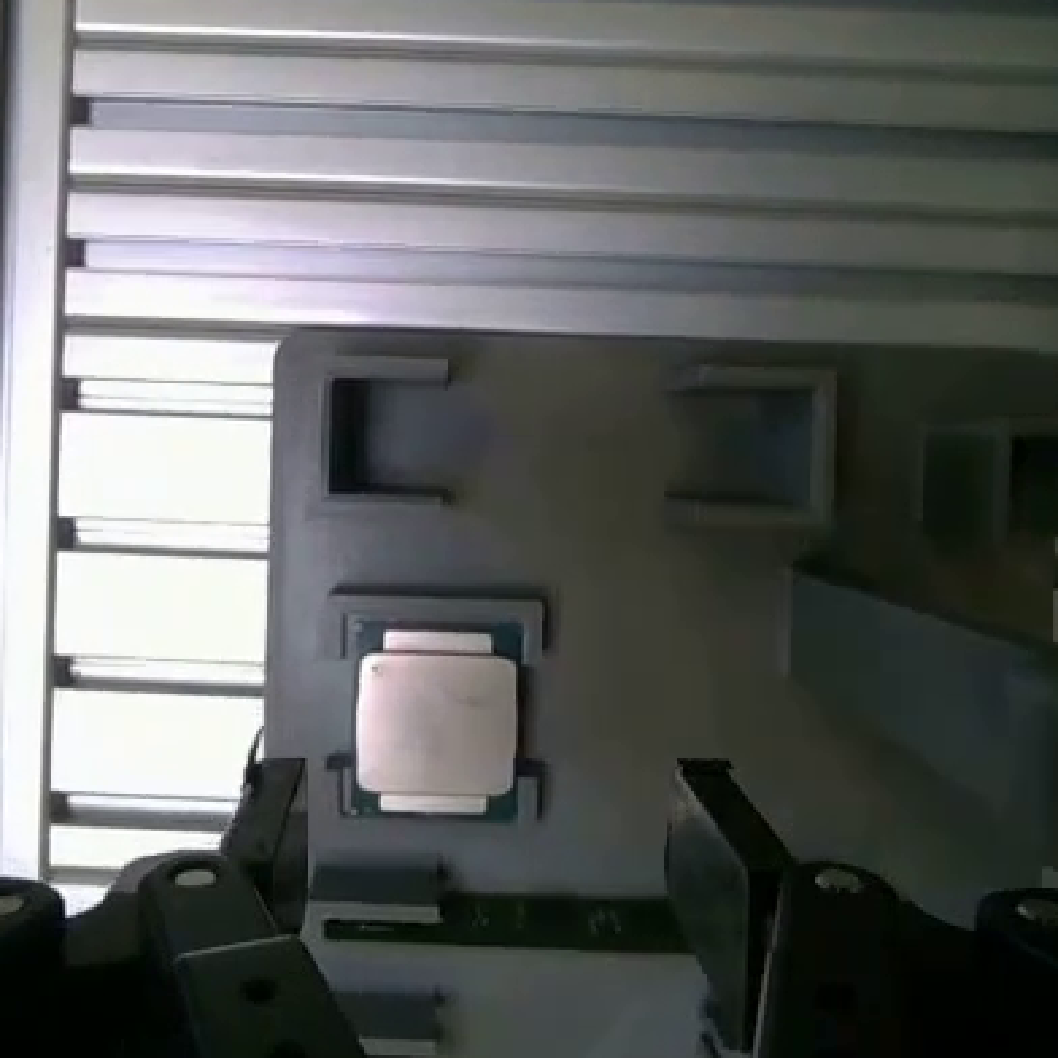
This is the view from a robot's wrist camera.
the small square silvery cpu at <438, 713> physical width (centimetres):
4
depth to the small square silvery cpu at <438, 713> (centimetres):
28
